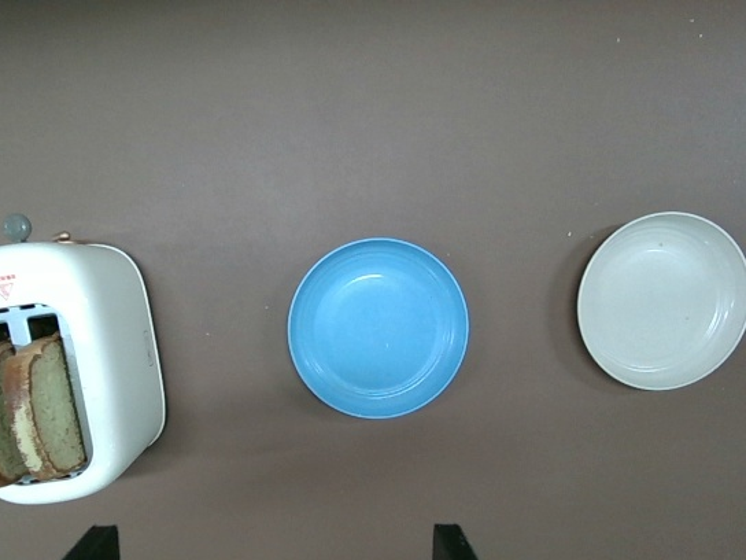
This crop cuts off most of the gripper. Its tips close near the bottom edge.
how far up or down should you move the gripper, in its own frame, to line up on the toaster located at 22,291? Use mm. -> Up: 74 millimeters
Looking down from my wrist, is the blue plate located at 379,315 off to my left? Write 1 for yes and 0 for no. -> 0
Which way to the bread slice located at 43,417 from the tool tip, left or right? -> Left
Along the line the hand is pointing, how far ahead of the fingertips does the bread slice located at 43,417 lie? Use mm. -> ~231 millimeters
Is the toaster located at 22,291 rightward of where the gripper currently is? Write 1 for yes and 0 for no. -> 0
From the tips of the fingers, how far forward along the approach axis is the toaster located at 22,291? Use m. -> ~0.275 meters
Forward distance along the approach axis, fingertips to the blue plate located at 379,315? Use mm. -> ~439 millimeters
